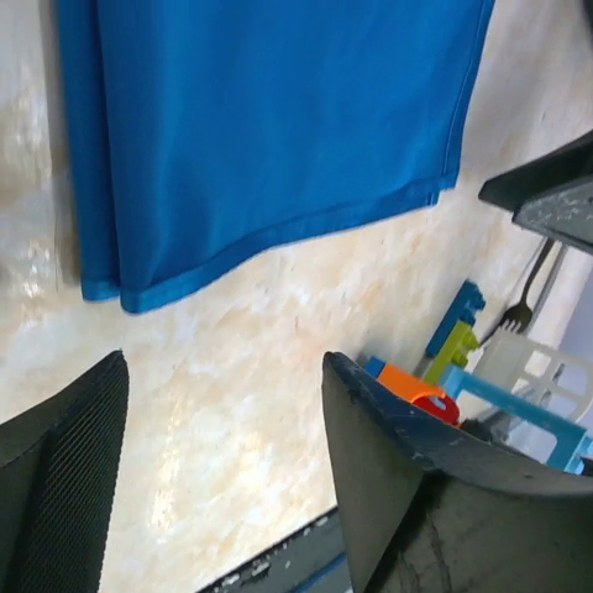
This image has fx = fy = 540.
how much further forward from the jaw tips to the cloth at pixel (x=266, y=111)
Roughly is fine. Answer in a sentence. The gripper's remaining advance to be level with the cloth at pixel (x=266, y=111) is 0.10 metres.
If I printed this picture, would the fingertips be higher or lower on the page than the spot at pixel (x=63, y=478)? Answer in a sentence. The fingertips are higher in the picture.
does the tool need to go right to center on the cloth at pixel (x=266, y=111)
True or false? true
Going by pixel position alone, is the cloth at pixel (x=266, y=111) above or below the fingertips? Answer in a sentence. The cloth at pixel (x=266, y=111) appears above the fingertips in the camera image.
